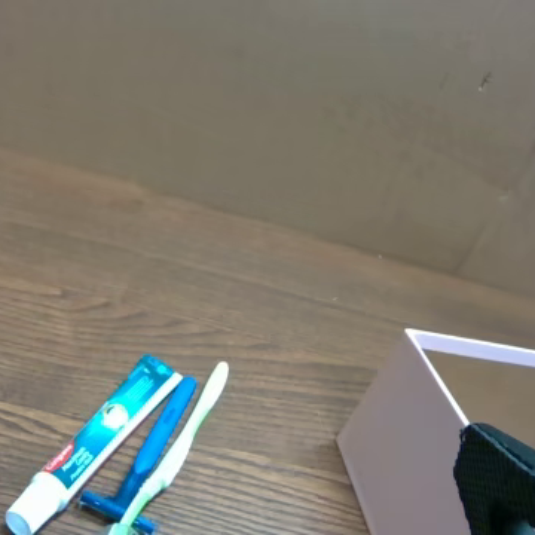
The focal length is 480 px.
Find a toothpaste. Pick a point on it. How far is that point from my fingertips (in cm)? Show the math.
Where the fingertips would meet: at (219, 440), depth ≈ 9.5 cm
Toothpaste: at (152, 381), depth ≈ 31.7 cm
Forward = object depth - fingertip depth = 31.7 - 9.5 = 22.2 cm
Right of the fingertips ≈ -4.6 cm
Down from the fingertips ≈ 4.0 cm
Straight-line distance = √(forward² + right² + down²) = √(22.2² + (-4.6)² + 4.0²) = 23.0 cm
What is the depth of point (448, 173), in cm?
58.6
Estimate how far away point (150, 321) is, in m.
0.385
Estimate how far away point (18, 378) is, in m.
0.300
